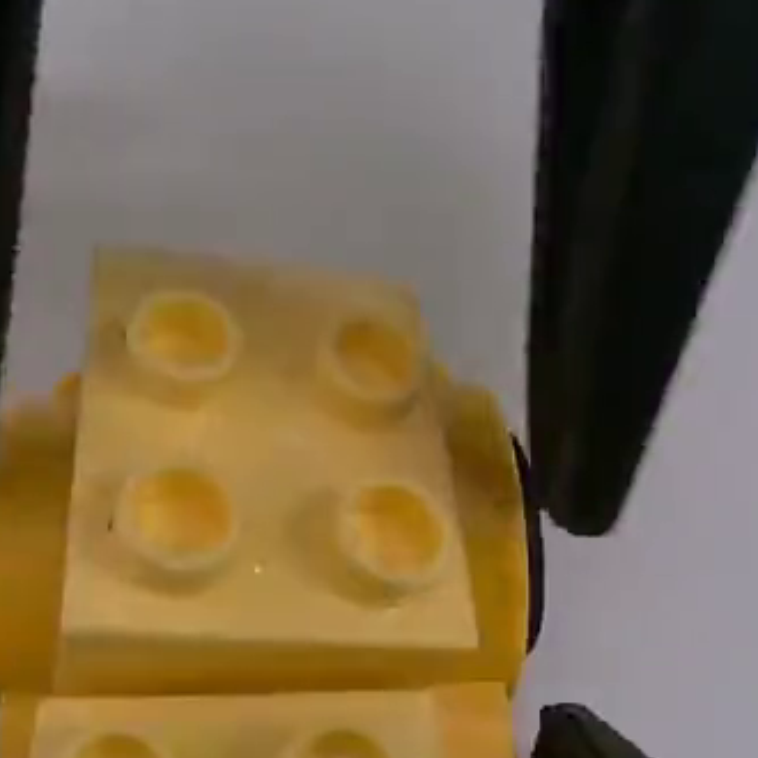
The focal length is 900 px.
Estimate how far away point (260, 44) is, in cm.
18.5
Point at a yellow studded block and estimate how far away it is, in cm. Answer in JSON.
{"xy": [265, 531], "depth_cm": 7.2}
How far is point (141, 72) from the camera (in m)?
0.18
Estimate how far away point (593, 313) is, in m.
0.07
